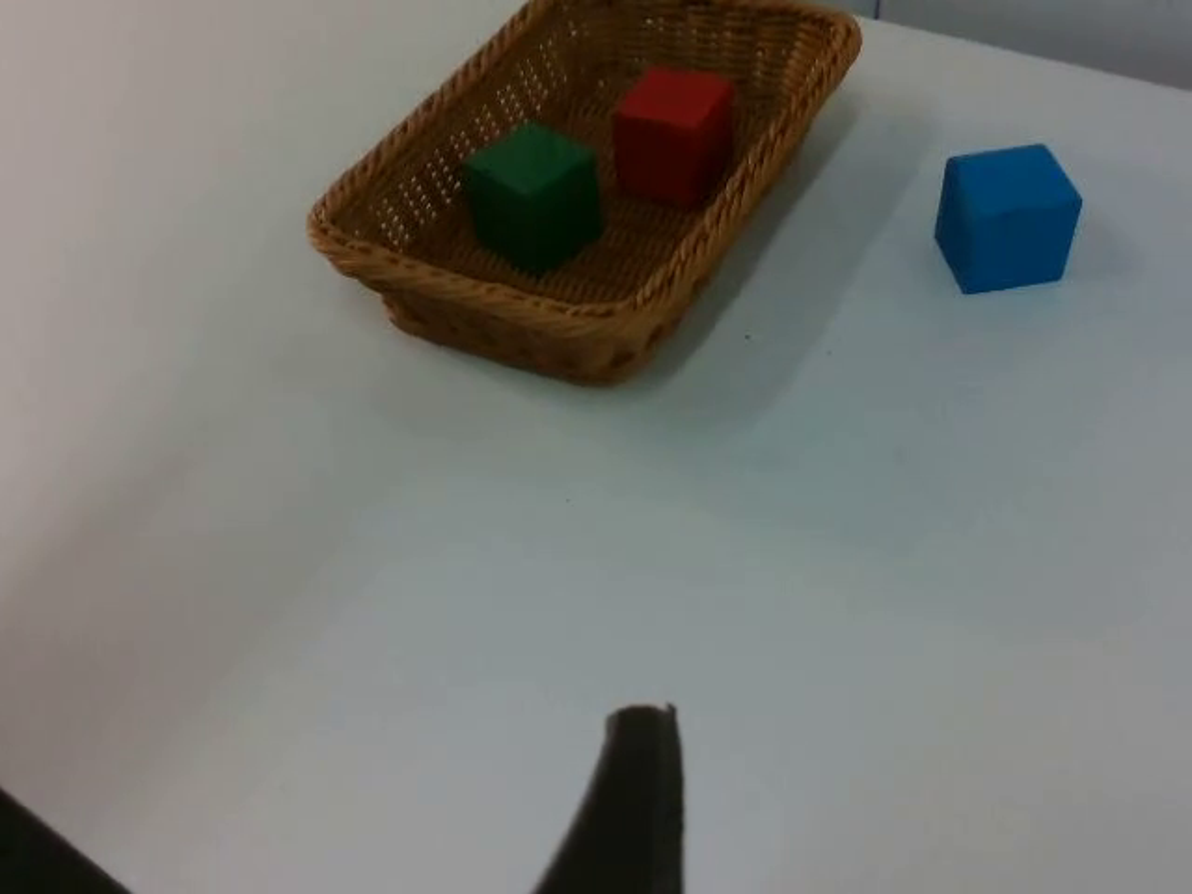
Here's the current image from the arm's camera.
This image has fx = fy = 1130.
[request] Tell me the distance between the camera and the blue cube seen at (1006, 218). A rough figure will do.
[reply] 54 cm
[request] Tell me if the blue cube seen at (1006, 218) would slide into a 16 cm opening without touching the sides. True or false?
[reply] true
